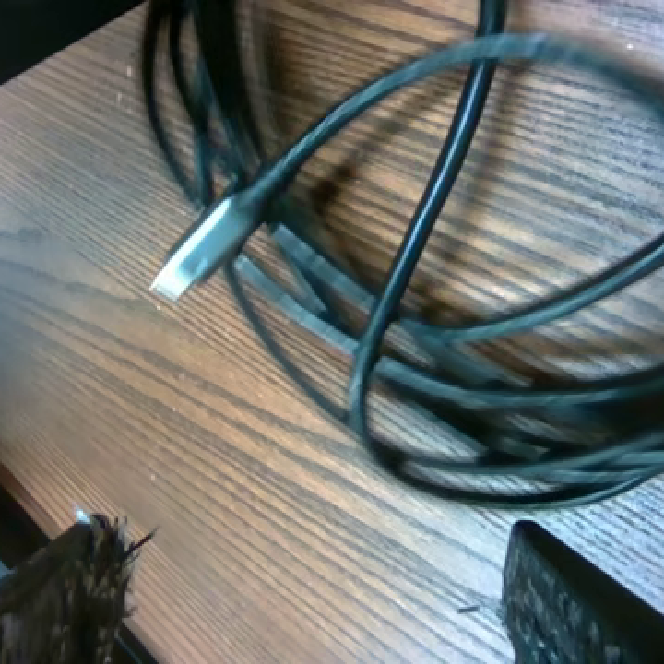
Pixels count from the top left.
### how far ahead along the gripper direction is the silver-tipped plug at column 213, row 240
9.5 cm.

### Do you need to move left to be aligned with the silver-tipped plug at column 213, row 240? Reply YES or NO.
YES.

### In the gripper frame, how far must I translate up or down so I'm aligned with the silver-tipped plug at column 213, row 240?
Up: 2.3 cm.

